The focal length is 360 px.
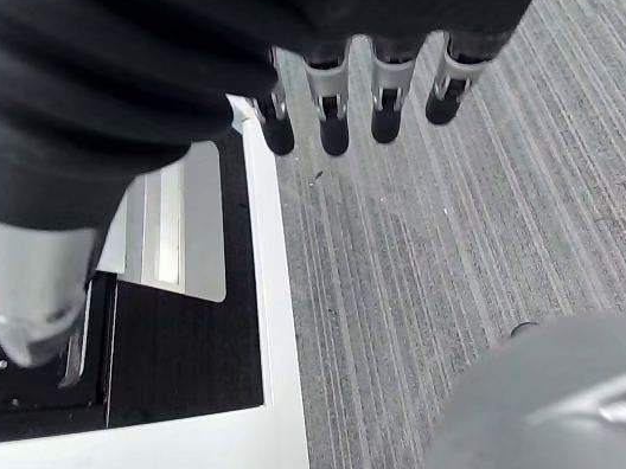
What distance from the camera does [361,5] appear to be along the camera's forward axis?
0.097 m

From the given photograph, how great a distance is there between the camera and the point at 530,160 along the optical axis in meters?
0.611

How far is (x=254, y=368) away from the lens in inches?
22.41

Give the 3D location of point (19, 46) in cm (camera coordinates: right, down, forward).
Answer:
(-6.1, -3.9, 7.7)

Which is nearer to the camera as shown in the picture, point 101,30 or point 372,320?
point 101,30

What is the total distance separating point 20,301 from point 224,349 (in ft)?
1.286

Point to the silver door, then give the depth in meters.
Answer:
(177, 233), 0.540 meters

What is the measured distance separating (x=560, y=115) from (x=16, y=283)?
2.478 ft

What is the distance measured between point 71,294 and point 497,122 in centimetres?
71.4

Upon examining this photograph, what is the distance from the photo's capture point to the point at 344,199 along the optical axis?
2.561ft

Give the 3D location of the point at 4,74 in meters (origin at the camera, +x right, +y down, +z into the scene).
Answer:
(-0.067, -0.035, 0.080)

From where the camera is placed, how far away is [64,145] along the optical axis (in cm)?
9.5

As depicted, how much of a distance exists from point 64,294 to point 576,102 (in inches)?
30.01

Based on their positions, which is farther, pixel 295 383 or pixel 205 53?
pixel 295 383

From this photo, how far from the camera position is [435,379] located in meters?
0.548

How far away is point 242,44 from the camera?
0.314 ft

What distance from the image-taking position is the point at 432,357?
564 millimetres
